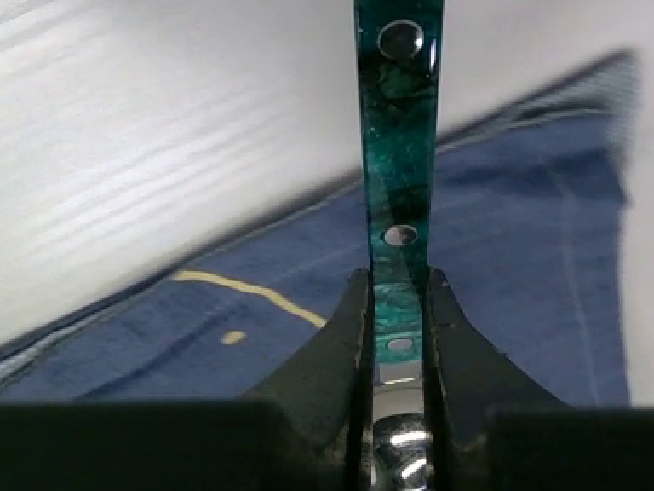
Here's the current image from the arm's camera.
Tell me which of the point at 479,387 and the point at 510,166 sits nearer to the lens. The point at 479,387.
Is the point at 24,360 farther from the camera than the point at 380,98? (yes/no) Yes.
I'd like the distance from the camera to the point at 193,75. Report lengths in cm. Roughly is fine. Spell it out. Fifteen centimetres.
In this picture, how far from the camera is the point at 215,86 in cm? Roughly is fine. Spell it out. Fifteen centimetres.
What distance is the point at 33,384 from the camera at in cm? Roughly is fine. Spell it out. Twenty-one centimetres.
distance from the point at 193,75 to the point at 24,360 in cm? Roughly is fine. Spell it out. Ten centimetres.
